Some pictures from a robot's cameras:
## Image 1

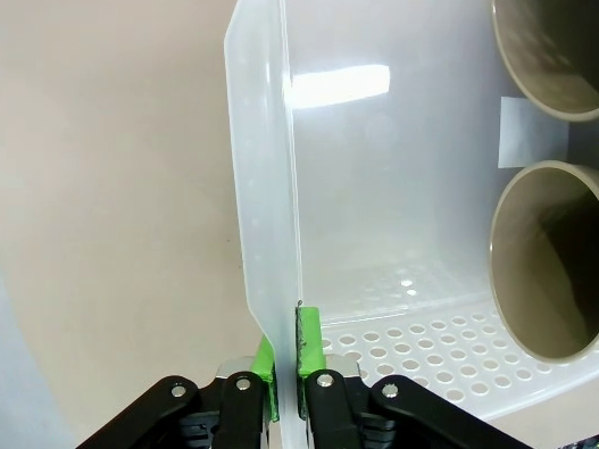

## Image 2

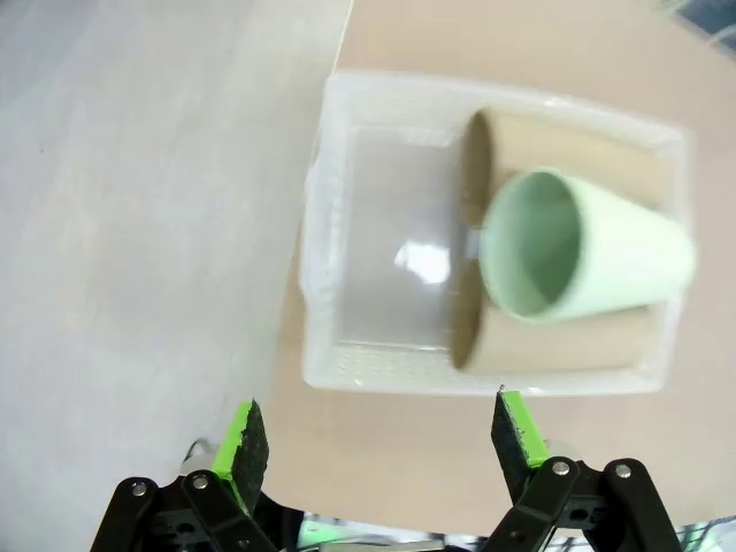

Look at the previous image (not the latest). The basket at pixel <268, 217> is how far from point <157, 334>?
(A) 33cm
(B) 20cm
B
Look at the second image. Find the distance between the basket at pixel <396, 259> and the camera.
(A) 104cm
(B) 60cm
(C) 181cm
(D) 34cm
D
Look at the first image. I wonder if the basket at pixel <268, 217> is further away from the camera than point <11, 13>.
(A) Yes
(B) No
B
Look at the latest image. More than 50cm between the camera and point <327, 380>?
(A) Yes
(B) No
B
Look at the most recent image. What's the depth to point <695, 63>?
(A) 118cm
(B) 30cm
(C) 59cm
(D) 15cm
B
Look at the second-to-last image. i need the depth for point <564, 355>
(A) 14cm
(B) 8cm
A
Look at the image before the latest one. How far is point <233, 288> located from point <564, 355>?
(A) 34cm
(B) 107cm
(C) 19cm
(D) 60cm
C
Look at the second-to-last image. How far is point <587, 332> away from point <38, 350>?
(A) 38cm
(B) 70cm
A
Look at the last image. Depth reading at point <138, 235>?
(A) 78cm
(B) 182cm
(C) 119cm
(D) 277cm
C
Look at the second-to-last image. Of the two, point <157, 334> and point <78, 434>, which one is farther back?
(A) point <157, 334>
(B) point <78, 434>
B
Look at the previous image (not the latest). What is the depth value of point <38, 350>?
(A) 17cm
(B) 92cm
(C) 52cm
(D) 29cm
D
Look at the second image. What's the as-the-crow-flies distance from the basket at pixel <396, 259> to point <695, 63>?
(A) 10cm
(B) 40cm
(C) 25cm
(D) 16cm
B
